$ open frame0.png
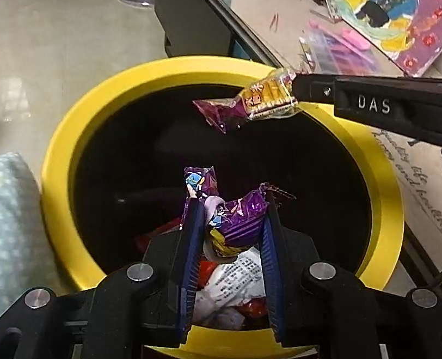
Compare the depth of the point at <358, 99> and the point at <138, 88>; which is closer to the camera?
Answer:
the point at <358, 99>
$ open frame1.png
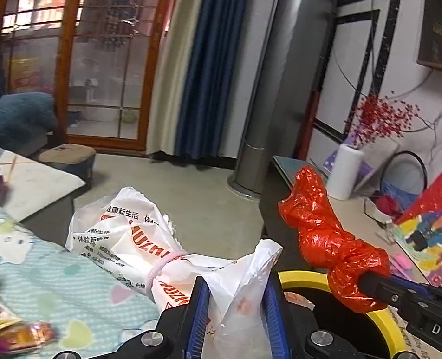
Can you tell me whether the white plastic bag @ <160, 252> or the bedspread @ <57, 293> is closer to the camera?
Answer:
the white plastic bag
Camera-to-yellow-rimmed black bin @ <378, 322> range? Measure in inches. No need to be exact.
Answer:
14 in
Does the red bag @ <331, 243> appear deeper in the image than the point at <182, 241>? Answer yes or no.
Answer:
no
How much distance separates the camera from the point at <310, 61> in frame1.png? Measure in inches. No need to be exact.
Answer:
64 in
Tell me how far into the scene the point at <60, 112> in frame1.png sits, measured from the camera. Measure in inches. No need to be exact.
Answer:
83 in
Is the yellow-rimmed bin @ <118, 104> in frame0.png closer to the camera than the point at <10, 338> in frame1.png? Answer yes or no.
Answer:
no
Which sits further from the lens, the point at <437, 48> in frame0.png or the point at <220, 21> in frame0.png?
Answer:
the point at <220, 21> in frame0.png
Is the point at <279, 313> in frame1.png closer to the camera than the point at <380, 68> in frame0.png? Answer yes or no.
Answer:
yes
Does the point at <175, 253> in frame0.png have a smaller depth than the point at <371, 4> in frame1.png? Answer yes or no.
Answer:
yes
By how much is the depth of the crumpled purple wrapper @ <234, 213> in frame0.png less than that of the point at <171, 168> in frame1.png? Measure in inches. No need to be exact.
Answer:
77 in
